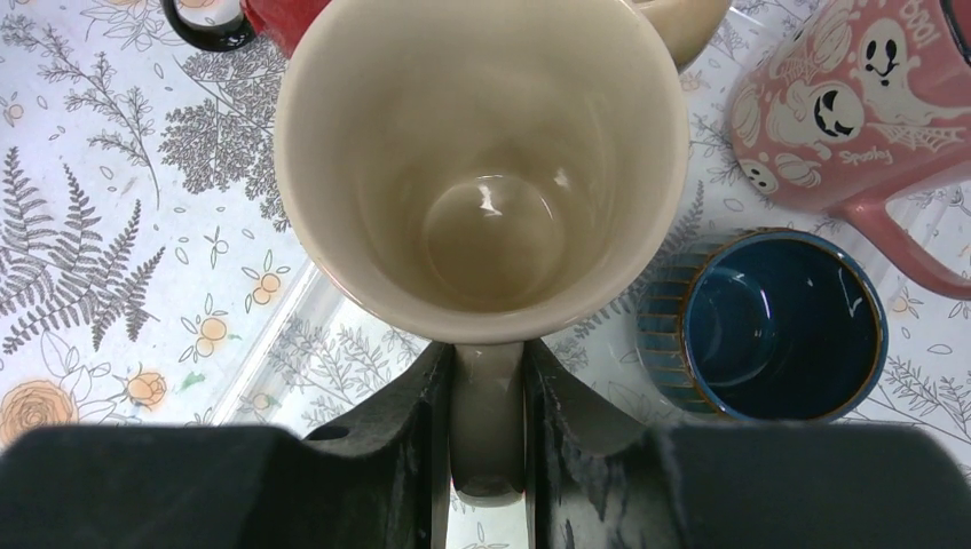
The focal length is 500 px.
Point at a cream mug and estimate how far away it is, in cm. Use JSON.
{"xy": [480, 145], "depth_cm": 16.5}
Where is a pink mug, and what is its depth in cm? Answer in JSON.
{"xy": [851, 109], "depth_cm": 16.7}
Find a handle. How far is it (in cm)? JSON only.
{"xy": [227, 37], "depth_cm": 24.4}
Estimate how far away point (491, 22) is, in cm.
12.9
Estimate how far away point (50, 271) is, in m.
0.249
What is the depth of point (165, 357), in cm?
24.5
